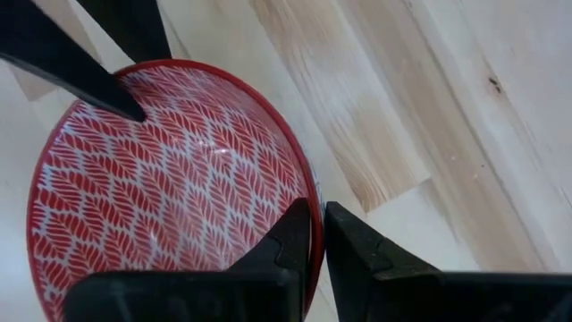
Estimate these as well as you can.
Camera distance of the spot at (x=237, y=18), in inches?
6.4 in

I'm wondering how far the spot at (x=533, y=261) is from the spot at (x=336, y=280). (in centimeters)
14.9 cm

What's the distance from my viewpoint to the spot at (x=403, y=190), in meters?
0.166 m

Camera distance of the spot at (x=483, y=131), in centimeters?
16.5 cm

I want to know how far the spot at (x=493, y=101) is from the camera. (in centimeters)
16.4 cm

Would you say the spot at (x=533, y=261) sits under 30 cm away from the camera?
yes

